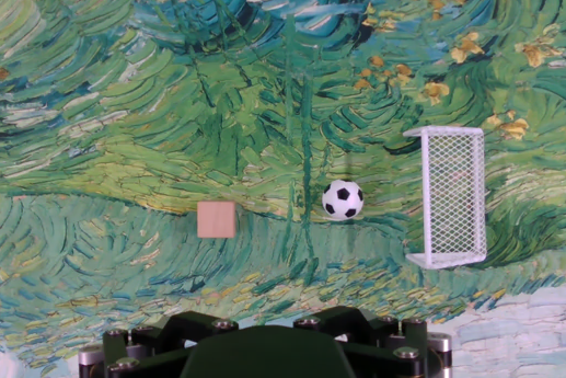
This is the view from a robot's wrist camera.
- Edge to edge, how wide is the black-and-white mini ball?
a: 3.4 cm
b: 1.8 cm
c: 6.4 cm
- a
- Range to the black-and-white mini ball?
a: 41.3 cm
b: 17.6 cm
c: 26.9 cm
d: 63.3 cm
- a
